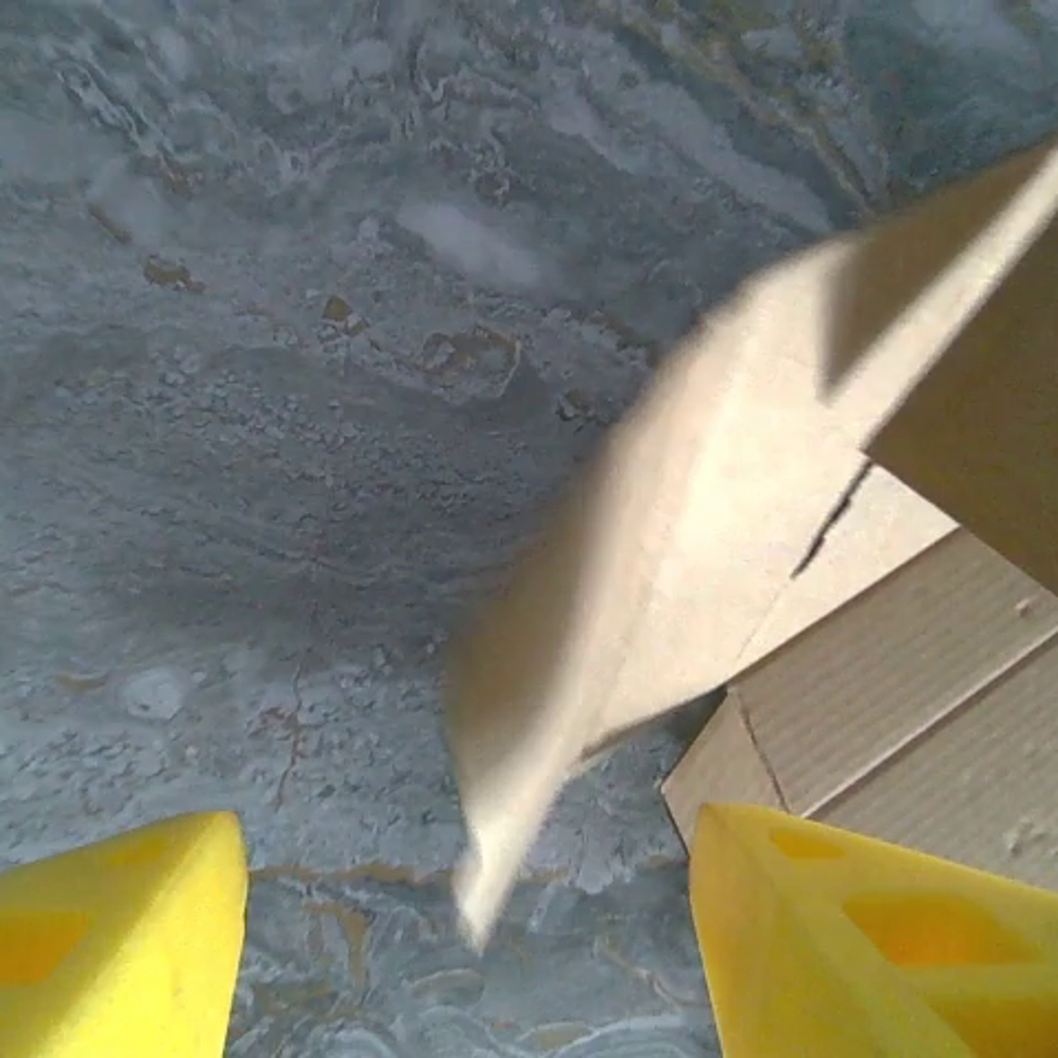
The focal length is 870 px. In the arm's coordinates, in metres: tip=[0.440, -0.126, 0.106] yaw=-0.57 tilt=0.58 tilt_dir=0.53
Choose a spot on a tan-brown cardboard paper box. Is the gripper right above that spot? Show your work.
Tan-brown cardboard paper box: pixel (933, 342)
Spot straight below the gripper: (342, 727)
Offset right in the picture ≈ 0.049 m
Offset up in the picture ≈ 0.055 m
Picture right, in the arm's axes = (cos(yaw), sin(yaw)) = (cos(-0.57), sin(-0.57)) = (0.842, -0.540)
Picture up, in the arm's axes = (-sin(yaw), cos(yaw)) = (0.540, 0.842)
Move = offset right * picture right + offset up * picture up = 0.049 * (0.842, -0.540) + 0.055 * (0.540, 0.842) = (0.071, 0.020) m
Target = tip + move = (0.440, -0.126) + (0.071, 0.020) = (0.511, -0.106) m
Length of the move = sqrt(0.071^2 + 0.020^2) = 0.074 m
Lined up (within 0.02 m)? 0.074 >= 0.02, so no
